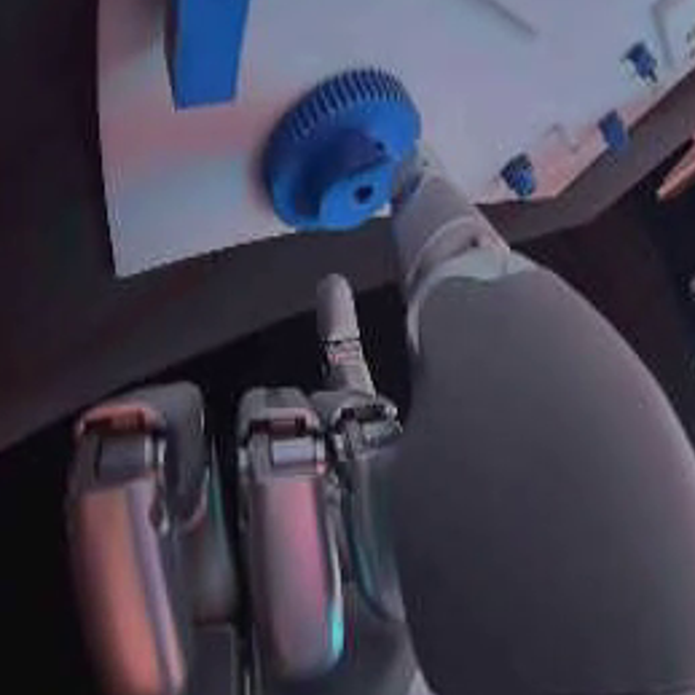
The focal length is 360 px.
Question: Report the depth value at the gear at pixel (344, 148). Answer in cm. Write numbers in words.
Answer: Twelve centimetres.

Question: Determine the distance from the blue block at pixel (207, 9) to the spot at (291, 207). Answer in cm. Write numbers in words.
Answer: Eight centimetres.

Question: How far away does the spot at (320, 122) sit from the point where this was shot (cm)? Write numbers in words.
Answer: Eleven centimetres.

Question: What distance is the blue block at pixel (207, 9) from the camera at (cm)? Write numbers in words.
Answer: Five centimetres.

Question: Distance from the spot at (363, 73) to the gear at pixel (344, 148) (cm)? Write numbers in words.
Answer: Two centimetres.

